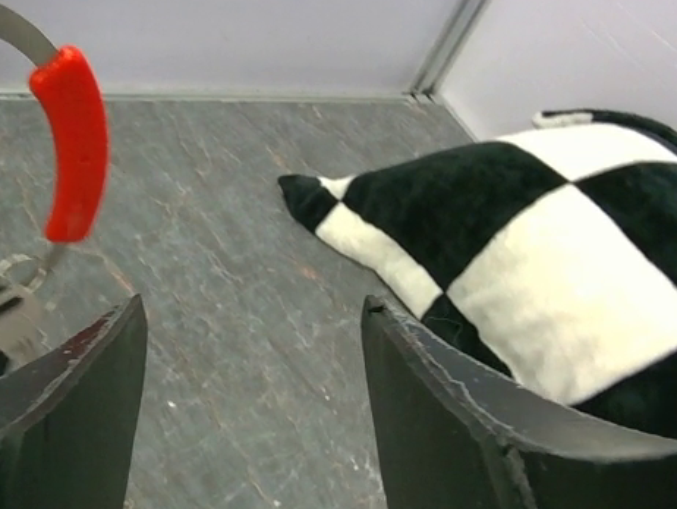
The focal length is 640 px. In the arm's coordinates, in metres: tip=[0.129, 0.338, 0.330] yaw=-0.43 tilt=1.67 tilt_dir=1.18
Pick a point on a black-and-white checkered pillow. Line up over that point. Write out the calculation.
Black-and-white checkered pillow: at (594, 280)
Where the gripper would land: below the picture
Error right in the picture ≈ 0.323 m
Error up in the picture ≈ 0.232 m
Picture right, in the arm's axes = (cos(yaw), sin(yaw)) = (cos(-0.43), sin(-0.43)) = (0.909, -0.417)
Picture up, in the arm's axes = (-sin(yaw), cos(yaw)) = (0.417, 0.909)
Move = error right · picture right + error up · picture up = 0.323 · (0.909, -0.417) + 0.232 · (0.417, 0.909) = (0.390, 0.076) m
Goal = tip + move = (0.129, 0.338) + (0.390, 0.076) = (0.519, 0.414) m
Length of the move = √(0.390² + 0.076²) = 0.397 m
Lined up before moving (within 0.02 m)? 0.397 ≥ 0.02, so no
